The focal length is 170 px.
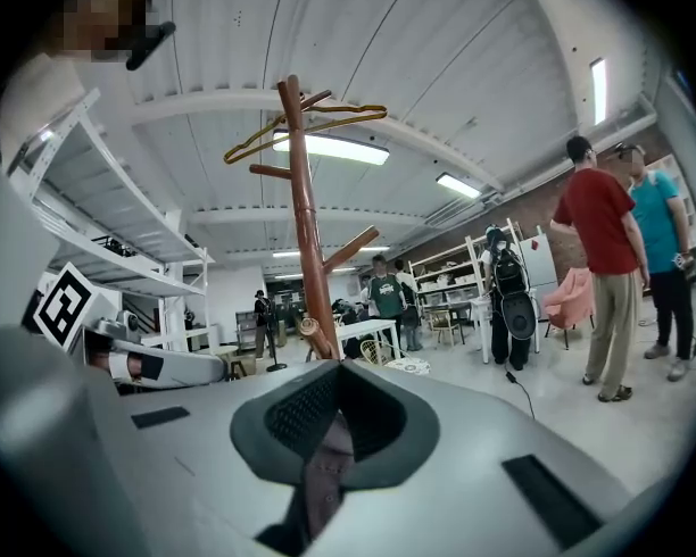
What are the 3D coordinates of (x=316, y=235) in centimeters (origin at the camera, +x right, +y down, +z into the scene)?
(-4.3, -5.9, 23.2)

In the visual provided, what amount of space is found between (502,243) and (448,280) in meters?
2.677

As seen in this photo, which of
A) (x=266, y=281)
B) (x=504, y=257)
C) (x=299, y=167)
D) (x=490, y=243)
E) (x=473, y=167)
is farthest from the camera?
(x=266, y=281)

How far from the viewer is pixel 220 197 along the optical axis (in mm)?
2132

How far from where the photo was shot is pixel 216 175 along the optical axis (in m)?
1.715

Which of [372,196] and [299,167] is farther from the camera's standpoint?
[372,196]

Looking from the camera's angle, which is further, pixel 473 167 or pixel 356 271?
pixel 356 271

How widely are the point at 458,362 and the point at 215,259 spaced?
5.668m

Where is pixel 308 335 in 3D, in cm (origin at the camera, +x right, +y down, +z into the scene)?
(-3.3, 4.9, 13.9)

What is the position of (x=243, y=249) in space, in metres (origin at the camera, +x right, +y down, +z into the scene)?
(-2.726, -0.754, 4.049)

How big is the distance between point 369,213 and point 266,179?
220.5cm

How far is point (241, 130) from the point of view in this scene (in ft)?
4.094

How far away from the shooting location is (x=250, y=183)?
207.6cm

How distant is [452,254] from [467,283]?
3.022ft

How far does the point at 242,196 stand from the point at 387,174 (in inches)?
91.14

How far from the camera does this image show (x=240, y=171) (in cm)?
179.2

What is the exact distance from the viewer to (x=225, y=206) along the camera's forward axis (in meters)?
2.379

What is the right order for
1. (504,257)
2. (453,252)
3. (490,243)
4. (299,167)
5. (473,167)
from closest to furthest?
1. (299,167)
2. (504,257)
3. (490,243)
4. (473,167)
5. (453,252)

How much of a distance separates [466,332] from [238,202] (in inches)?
189.51

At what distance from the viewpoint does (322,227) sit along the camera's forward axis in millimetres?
3789

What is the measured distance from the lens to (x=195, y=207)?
212.6cm

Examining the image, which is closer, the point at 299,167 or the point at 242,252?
the point at 299,167

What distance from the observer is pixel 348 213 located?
3.402 metres
